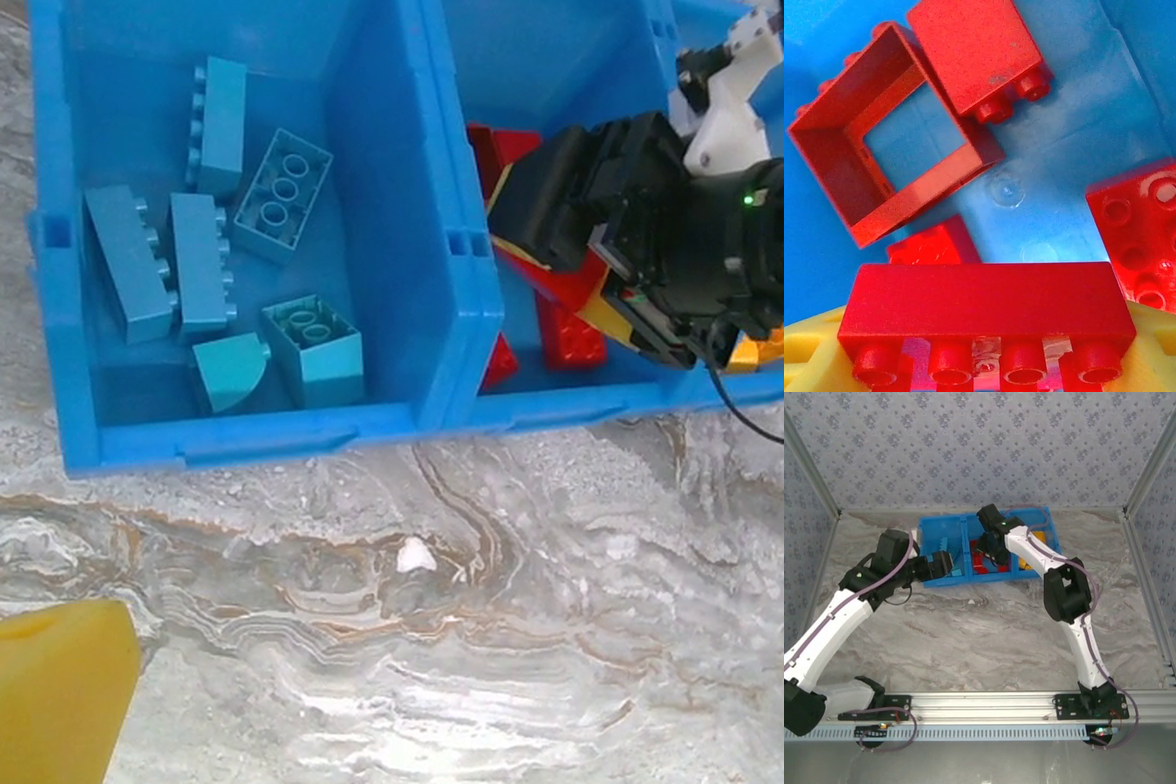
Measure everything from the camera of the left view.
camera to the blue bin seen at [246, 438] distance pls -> Roughly 27.8 centimeters.
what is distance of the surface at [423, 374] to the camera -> Roughly 29.3 centimeters.
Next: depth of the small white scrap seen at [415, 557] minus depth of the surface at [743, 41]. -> Roughly 7.8 centimeters.
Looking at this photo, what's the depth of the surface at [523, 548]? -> Roughly 37.0 centimeters.
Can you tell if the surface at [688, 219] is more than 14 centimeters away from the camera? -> Yes.
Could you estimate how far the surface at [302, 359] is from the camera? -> Roughly 31.2 centimeters.
